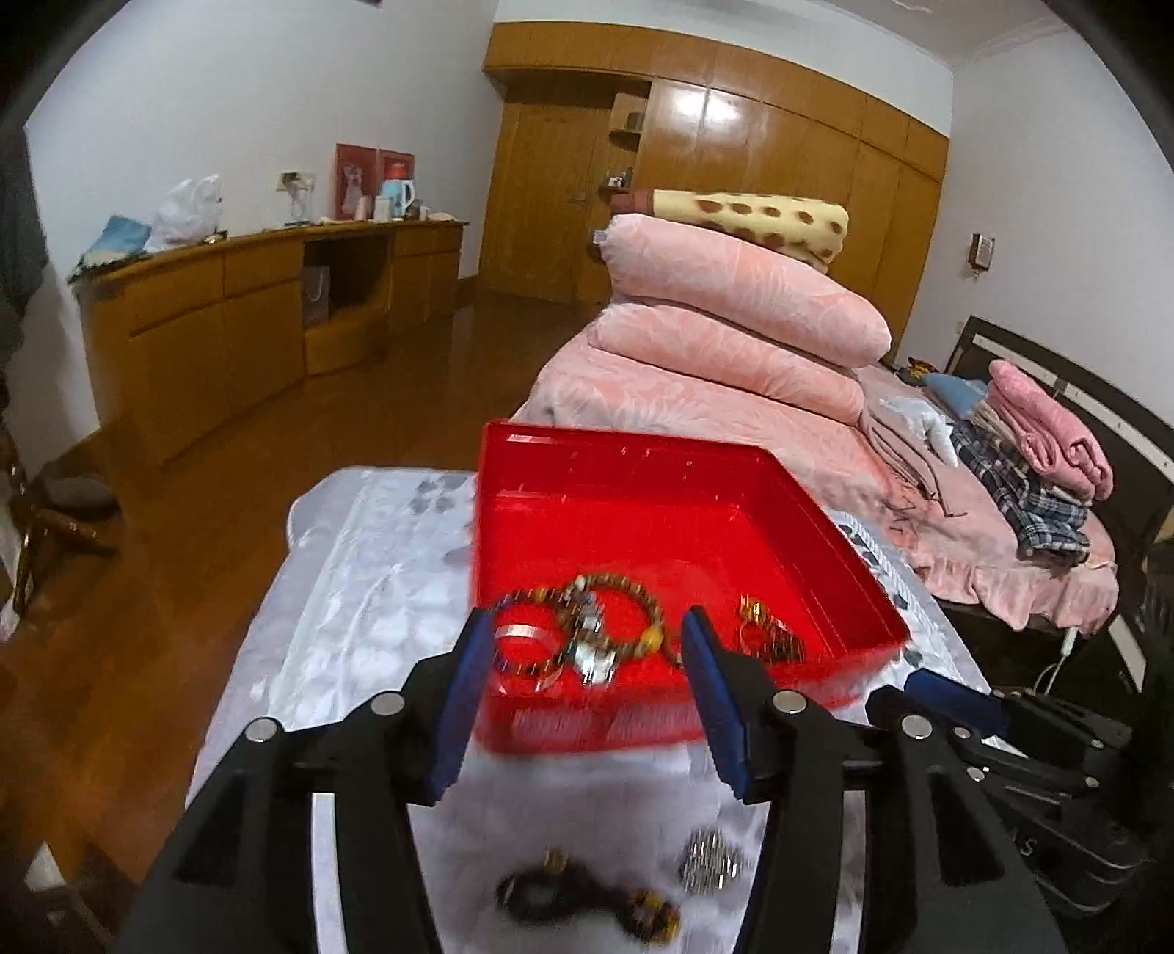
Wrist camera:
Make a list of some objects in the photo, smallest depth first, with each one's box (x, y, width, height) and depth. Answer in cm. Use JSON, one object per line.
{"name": "gold jewelry", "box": [737, 594, 67, 69], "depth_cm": 26.2}
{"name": "red plastic box", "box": [473, 422, 436, 332], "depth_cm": 38.9}
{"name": "pink rolled quilt", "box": [601, 215, 291, 153], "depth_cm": 76.5}
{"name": "pink folded blanket", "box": [587, 302, 277, 124], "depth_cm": 85.3}
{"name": "white plastic bag", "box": [880, 396, 79, 71], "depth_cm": 89.6}
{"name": "wooden cabinet", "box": [224, 282, 80, 131], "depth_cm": 116.3}

